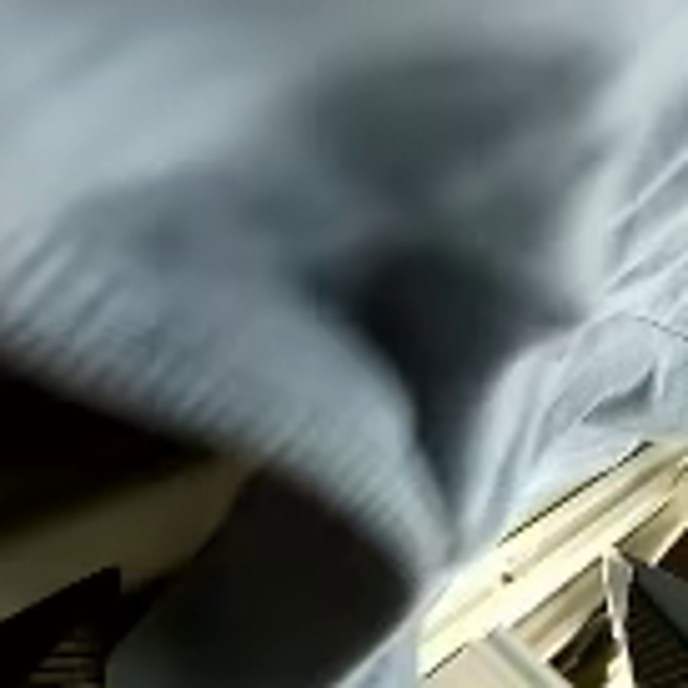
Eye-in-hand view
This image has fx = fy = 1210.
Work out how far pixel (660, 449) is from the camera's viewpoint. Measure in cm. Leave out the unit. 49.6
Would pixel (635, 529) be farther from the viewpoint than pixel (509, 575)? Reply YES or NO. YES.
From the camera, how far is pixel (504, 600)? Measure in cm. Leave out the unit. 40.9
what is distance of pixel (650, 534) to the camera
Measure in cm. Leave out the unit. 53.3
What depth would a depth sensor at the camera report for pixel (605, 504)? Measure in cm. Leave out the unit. 46.5
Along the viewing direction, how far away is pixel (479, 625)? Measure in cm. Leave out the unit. 38.3
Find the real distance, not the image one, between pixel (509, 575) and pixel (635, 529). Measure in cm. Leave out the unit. 12.1
